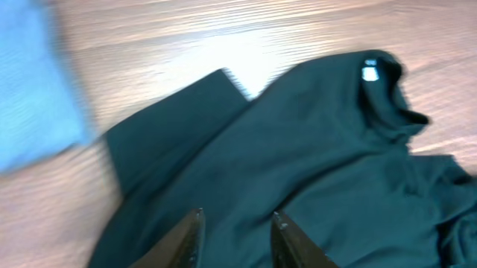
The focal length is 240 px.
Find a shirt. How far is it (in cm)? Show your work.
Location: (320, 149)
Endpoints: (111, 158), (453, 158)
Apparent size = 453 - 111 = 342 px
Physical size ~ 45.9 cm
Distance = focal length * physical size / apparent size = 240 * 45.9 / 342 = 32.2 cm
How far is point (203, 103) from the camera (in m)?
0.284
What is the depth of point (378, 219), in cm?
32.6
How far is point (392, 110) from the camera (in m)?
0.325
